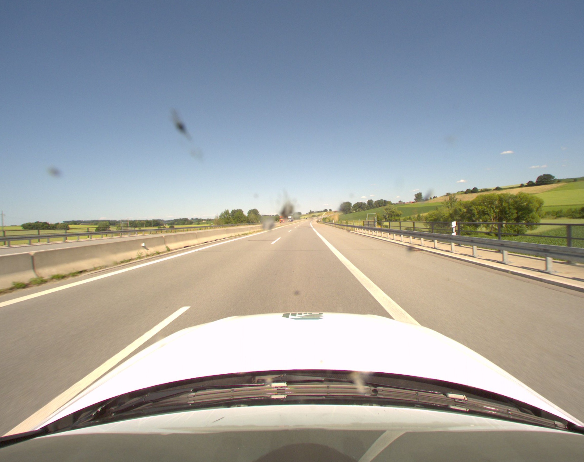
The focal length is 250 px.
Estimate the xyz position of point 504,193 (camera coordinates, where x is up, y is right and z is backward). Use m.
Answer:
(11.10, 63.61, -71.79)

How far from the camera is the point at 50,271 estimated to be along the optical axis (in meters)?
7.03

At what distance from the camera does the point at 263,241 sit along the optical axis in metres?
18.2

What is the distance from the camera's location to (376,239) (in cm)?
1800

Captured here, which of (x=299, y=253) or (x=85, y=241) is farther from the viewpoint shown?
(x=85, y=241)

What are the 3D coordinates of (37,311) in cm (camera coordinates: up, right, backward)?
(-137, -444, -456)

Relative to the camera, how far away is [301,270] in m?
7.64

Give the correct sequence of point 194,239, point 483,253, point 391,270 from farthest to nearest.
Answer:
point 194,239
point 483,253
point 391,270

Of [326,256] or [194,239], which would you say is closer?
[326,256]

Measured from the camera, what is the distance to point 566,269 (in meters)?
6.17

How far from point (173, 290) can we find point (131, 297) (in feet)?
2.57

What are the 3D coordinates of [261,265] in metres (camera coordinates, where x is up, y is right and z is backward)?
(-1.16, -1.06, -8.73)

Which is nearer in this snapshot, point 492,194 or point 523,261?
point 523,261

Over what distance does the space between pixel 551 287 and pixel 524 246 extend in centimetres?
190

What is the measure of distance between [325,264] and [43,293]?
719 cm

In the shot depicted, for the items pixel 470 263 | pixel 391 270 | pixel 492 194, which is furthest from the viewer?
pixel 492 194

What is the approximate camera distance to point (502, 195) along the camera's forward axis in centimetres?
7217

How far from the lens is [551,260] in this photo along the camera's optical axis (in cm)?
612

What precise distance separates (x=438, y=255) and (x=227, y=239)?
52.1 ft

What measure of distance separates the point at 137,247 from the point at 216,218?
2590 inches

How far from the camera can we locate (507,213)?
73.2 metres

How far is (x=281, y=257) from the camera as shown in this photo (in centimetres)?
1044

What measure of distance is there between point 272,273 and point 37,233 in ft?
82.7
